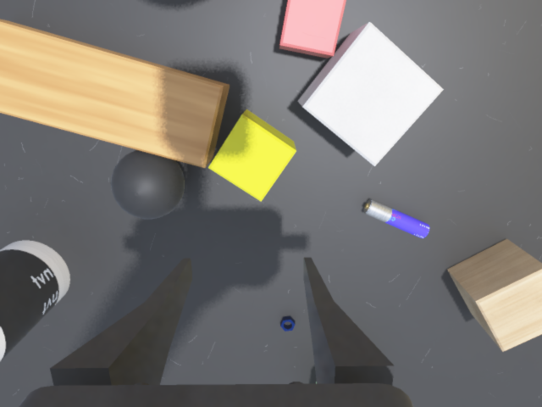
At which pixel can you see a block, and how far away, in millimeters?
[369, 93], 186 millimeters

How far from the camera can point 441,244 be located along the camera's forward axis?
264 millimetres

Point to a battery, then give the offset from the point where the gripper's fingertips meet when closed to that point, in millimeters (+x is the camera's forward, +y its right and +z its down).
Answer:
(396, 219), offset (70, 93, -20)

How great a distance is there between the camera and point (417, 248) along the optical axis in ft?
0.87

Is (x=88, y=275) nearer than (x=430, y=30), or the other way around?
(x=430, y=30)

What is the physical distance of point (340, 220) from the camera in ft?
0.85

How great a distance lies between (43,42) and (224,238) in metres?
0.15

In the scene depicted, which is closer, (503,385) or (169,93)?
(169,93)

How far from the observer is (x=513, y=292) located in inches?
8.94

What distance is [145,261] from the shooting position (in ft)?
0.89

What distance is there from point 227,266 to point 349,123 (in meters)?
0.14

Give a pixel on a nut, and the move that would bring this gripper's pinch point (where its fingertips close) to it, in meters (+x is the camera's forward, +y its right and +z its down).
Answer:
(287, 326), offset (0.107, 0.023, 0.063)

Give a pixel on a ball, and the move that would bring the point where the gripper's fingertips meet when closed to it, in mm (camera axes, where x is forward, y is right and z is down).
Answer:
(147, 184), offset (33, -58, -41)

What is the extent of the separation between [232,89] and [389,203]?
0.13m

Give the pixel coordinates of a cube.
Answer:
[253, 155]

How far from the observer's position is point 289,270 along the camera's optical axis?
27.2cm

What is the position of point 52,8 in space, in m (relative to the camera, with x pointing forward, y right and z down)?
(0.220, -0.127, -0.114)

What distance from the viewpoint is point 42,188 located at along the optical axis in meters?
0.26

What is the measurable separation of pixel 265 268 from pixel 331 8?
170 millimetres

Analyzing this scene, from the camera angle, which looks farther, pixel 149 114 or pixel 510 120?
pixel 510 120

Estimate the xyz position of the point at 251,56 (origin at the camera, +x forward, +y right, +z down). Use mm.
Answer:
(227, -12, -88)

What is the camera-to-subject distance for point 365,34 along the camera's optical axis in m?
0.18
